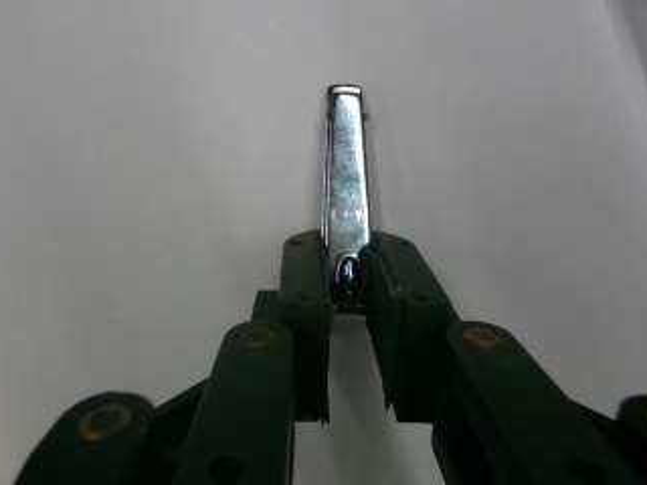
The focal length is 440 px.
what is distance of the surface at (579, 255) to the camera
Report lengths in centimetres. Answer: Around 11.0 centimetres
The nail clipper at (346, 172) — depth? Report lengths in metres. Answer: Around 0.103 metres
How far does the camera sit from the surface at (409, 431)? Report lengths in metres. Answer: Around 0.111 metres
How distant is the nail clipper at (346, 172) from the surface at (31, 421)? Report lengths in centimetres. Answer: Around 10.7 centimetres
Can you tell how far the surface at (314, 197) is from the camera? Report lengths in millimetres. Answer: Around 112 millimetres
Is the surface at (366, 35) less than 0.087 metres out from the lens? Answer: No
